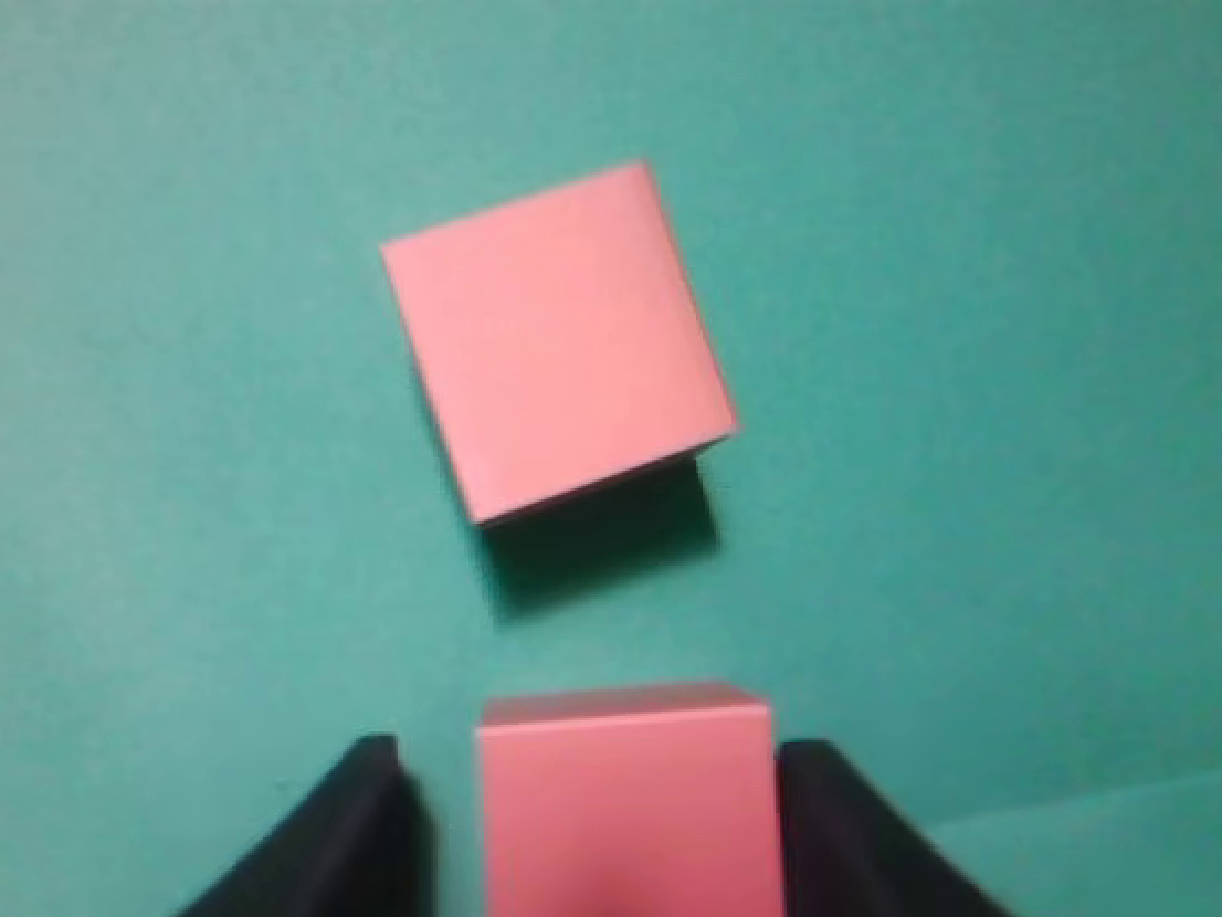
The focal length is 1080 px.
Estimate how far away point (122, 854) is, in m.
0.13
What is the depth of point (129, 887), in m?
0.09
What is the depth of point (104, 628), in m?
0.13
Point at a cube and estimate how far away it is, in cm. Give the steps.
Location: (633, 849)
Endpoints: (486, 865), (781, 843)
Apparent size = sqrt((781 - 486)^2 + (865 - 843)^2) = 296 px
Real size: about 2.9 cm
Distance from the camera = focal length * real size / apparent size = 1080 * 2.9 / 296 = 10.6 cm
